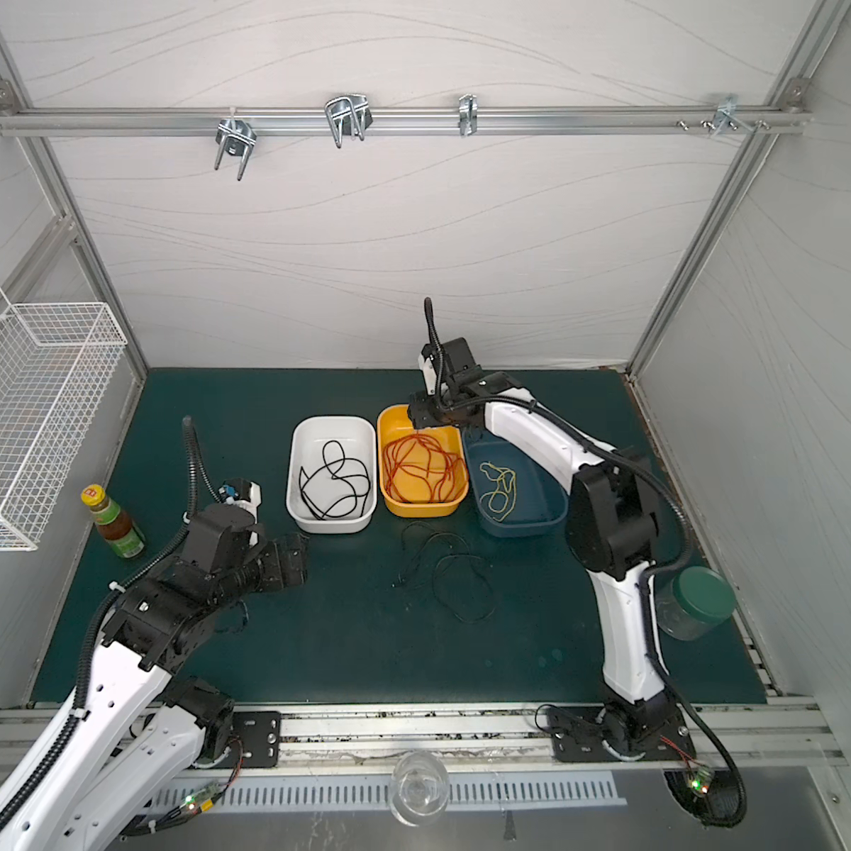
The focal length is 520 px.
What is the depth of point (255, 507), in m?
0.685
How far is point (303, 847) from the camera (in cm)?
67.3
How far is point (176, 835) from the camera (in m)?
0.667
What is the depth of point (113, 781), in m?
0.534
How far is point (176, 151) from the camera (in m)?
0.879
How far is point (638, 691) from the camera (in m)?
0.639
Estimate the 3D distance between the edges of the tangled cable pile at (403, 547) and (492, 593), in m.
0.172
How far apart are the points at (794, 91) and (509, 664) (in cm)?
98.8
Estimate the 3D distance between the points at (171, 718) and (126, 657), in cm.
20.9
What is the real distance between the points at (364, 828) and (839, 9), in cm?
129.6
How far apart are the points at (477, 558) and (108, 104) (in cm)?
97.2
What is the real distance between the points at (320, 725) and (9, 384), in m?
0.681
